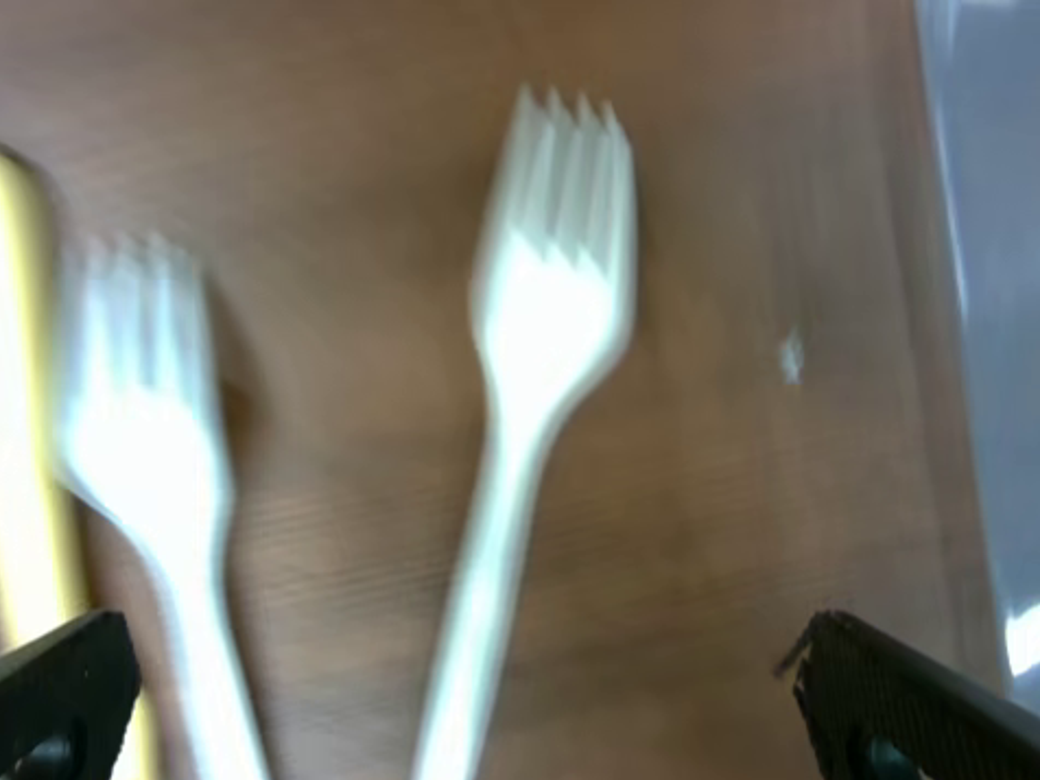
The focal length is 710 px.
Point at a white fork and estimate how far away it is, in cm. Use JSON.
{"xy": [138, 429], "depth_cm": 13.5}
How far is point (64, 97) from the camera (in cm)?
14.1
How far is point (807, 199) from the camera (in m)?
0.15
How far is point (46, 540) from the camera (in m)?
0.14
